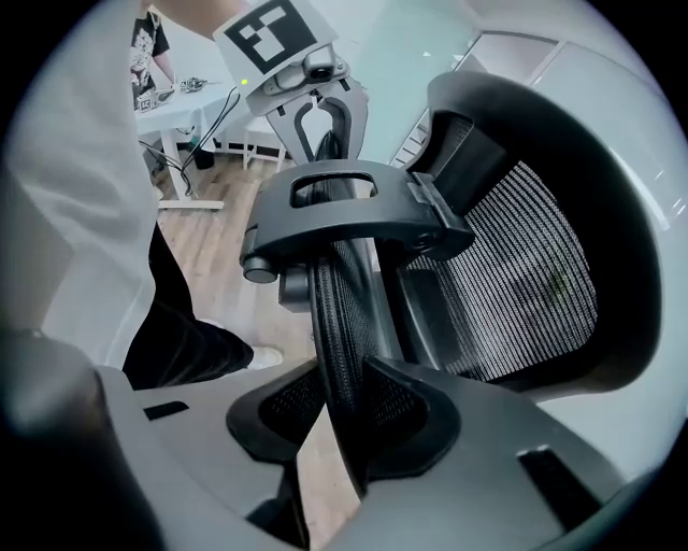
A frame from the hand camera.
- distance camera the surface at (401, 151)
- Approximately 1.611 m.
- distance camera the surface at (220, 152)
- Approximately 1.157 m.
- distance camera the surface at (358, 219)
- Approximately 0.101 m.
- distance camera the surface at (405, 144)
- Approximately 1.553 m.
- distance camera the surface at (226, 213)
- Approximately 0.949 m.
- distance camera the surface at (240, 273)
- Approximately 0.831 m.
